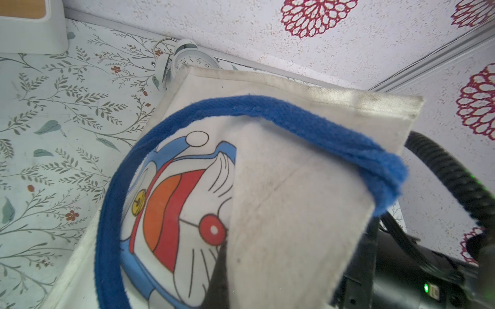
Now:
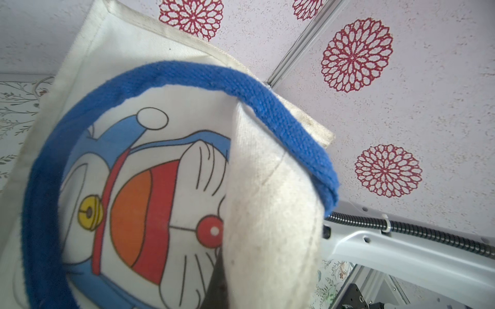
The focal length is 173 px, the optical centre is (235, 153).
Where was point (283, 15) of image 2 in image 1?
[435, 16]
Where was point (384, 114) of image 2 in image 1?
out of view
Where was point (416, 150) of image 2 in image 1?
out of view
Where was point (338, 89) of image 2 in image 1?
[477, 131]
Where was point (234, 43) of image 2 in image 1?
[352, 40]
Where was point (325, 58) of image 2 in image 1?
[472, 84]
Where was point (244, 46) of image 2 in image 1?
[361, 47]
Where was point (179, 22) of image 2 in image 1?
[305, 4]
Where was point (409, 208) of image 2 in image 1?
out of view
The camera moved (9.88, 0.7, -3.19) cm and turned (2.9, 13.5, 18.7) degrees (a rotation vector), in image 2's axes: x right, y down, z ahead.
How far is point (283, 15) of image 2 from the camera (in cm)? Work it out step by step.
In image 1: (435, 16)
Lens distortion: small, but non-square pixels can throw off triangulation
Estimated depth ~ 56.1 cm
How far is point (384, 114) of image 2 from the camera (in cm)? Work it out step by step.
In image 1: out of view, so can't triangulate
Estimated depth ~ 55.5 cm
